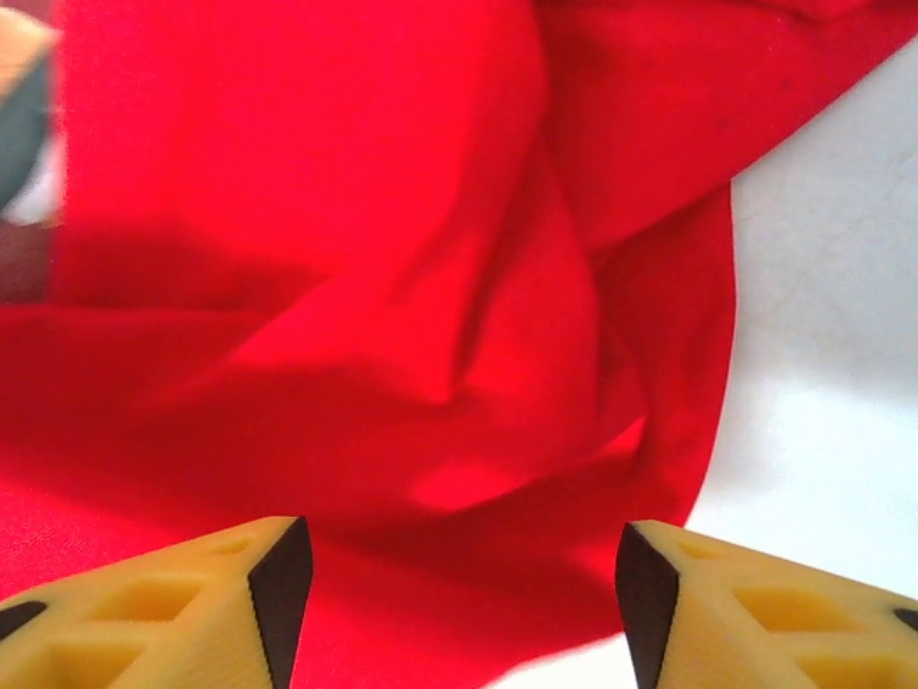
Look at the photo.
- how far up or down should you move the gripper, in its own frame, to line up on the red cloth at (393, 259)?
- up by 3.0cm
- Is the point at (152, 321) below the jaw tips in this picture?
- no
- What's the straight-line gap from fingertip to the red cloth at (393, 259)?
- 7.0cm
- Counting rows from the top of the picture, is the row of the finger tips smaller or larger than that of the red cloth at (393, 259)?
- larger
